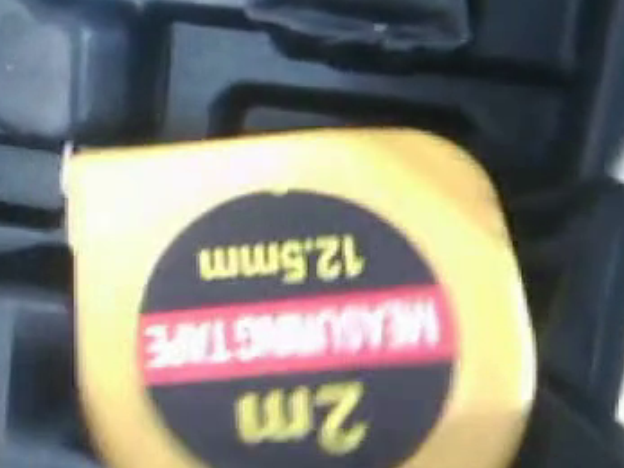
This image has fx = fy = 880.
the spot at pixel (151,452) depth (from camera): 105 mm
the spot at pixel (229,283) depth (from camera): 106 mm
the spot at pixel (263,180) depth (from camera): 108 mm
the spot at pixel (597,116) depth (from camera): 124 mm
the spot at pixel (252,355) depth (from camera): 105 mm
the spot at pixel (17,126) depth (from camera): 137 mm
